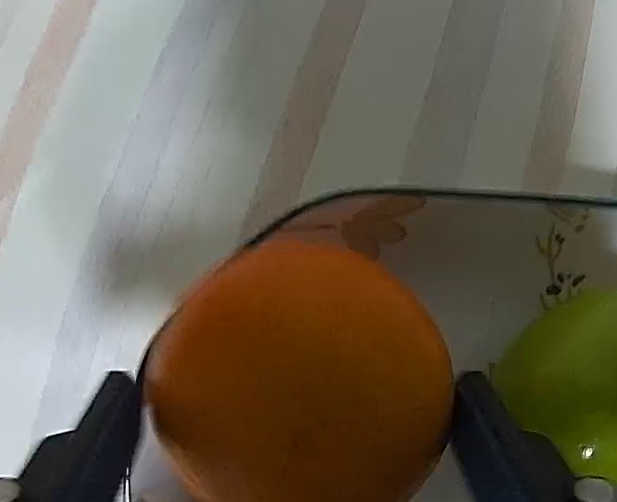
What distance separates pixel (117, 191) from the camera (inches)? approx. 6.3 inches
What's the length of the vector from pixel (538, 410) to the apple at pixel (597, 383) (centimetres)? approx. 1.5 centimetres
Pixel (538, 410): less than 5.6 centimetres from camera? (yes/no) no
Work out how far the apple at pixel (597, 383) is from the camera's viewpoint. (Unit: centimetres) approx. 11.6 centimetres
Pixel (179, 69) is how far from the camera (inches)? approx. 6.3 inches
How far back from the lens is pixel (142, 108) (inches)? approx. 6.3 inches
